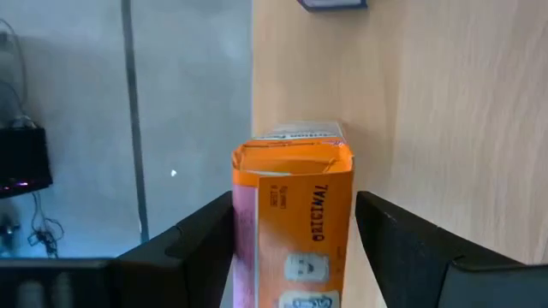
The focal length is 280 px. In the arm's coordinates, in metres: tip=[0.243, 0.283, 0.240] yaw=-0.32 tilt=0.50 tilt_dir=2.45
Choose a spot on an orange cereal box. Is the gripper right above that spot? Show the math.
Orange cereal box: pixel (295, 231)
Where the gripper would land: (301, 204)
Gap right in the image ≈ 0.009 m (measured in the arm's xy plane; from this camera angle, the point appears left of the landing spot)
Gap up in the image ≈ 0.002 m
Image right, in the arm's axes = (cos(yaw), sin(yaw)) = (cos(-0.32), sin(-0.32)) = (0.949, -0.315)
Image up, in the arm's axes = (-sin(yaw), cos(yaw)) = (0.315, 0.949)
Move = gap right × image right + gap up × image up = 0.009 × (0.949, -0.315) + 0.002 × (0.315, 0.949) = (0.009, -0.001) m
Goal = tip + move = (0.243, 0.283) + (0.009, -0.001) = (0.252, 0.282) m
Length of the move = √(0.009² + (-0.001)²) = 0.009 m
Lined up (within 0.02 m)? 0.009 < 0.02, so yes
